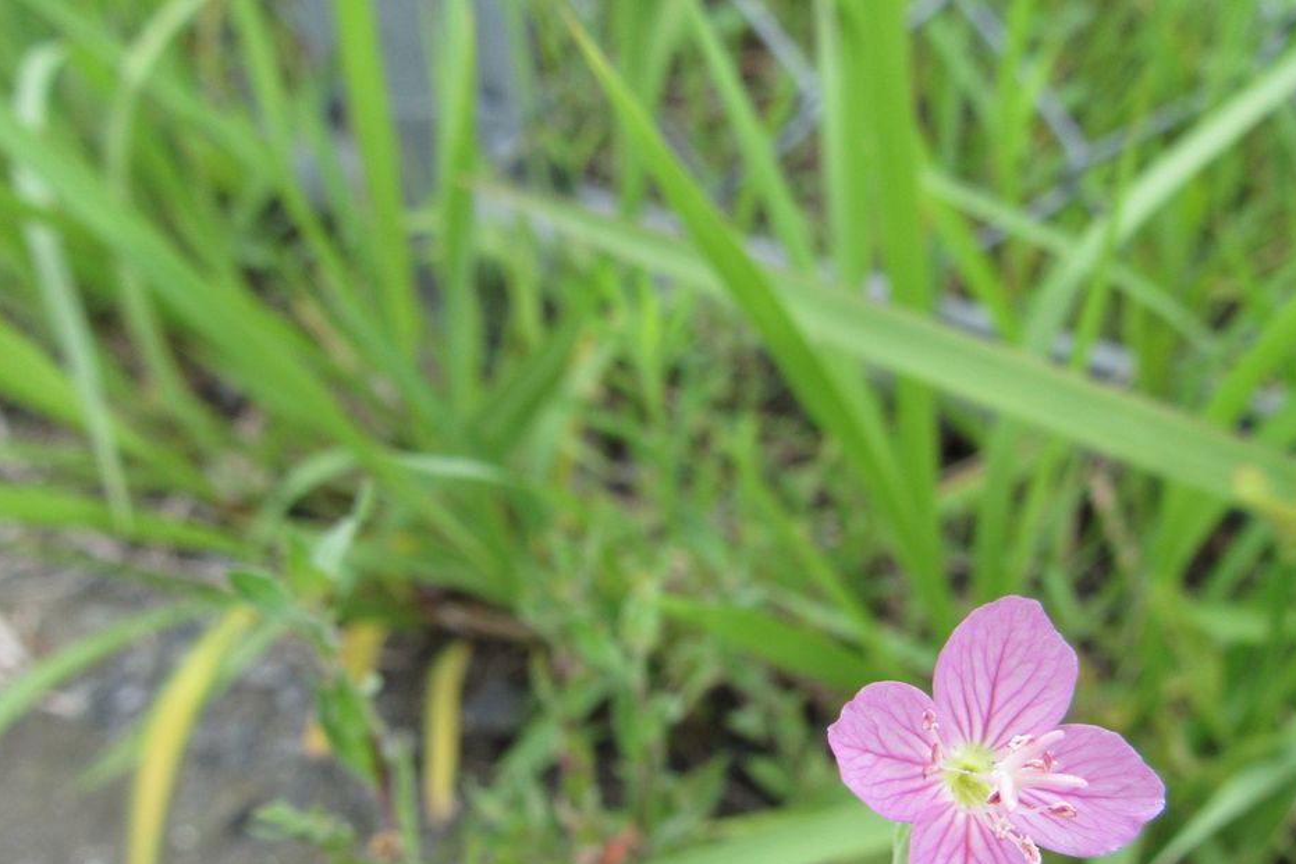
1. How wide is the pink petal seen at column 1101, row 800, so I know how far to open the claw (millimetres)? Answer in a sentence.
Side to side, the width of the pink petal seen at column 1101, row 800 is about 10 millimetres.
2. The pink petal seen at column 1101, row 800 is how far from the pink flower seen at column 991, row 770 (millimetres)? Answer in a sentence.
In the real scene, the pink flower seen at column 991, row 770 and the pink petal seen at column 1101, row 800 are separated by 10 millimetres, point to point.
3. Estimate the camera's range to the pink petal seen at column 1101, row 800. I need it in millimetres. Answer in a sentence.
The distance between the camera and the pink petal seen at column 1101, row 800 comes out to 127 millimetres.
